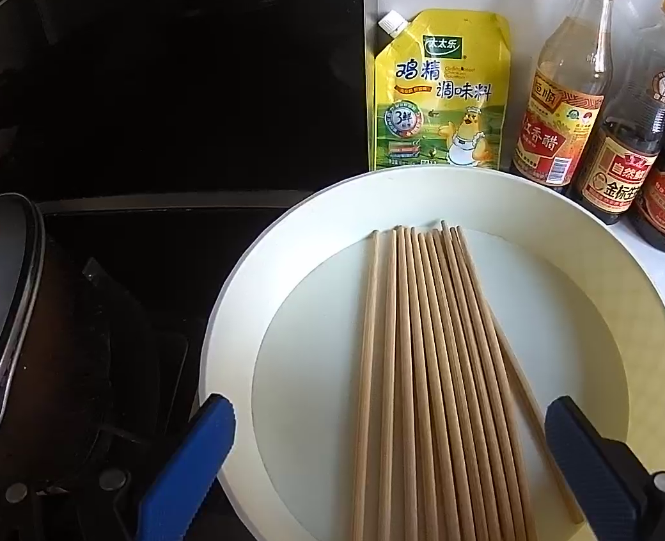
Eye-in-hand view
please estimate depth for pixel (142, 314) 28.4 cm
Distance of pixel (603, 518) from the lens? 5.9 cm
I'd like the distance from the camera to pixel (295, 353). 26.2 cm
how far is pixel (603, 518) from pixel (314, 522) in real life 17.6 cm
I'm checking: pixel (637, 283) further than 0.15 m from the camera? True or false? true
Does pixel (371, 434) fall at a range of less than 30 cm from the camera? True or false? true
